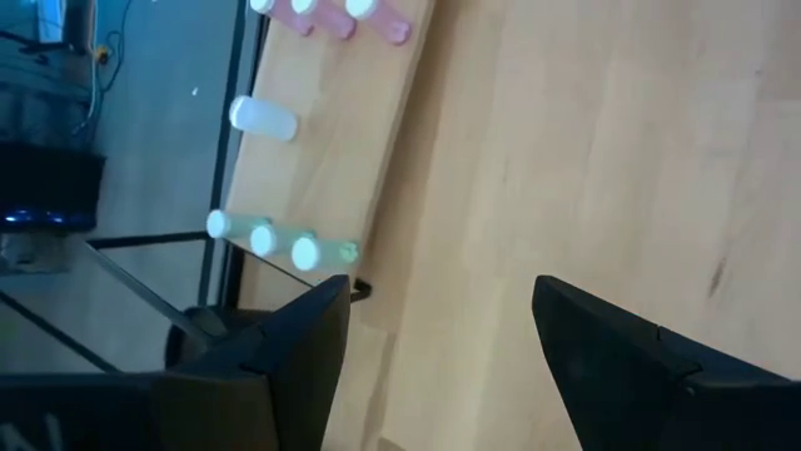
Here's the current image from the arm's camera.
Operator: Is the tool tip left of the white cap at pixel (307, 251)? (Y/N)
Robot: N.
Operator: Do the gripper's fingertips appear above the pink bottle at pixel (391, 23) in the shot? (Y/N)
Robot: N.
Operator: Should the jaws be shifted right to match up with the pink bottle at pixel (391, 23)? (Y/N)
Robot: N.
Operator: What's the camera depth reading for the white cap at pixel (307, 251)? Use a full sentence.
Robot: The camera is separated from the white cap at pixel (307, 251) by 0.327 m.
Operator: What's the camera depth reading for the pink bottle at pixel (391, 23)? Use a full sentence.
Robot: The image puts the pink bottle at pixel (391, 23) at a depth of 0.345 m.
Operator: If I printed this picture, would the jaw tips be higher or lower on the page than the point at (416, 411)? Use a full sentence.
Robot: The jaw tips are higher in the picture.
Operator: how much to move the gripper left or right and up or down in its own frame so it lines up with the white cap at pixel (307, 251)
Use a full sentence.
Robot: Aligning the claw with the white cap at pixel (307, 251) in the gripper's frame takes 0.089 m to the left and 0.073 m down.
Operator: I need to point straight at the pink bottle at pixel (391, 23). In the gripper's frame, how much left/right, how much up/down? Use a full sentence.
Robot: Aligning the claw with the pink bottle at pixel (391, 23) in gripper coordinates takes 0.023 m to the left and 0.103 m up.
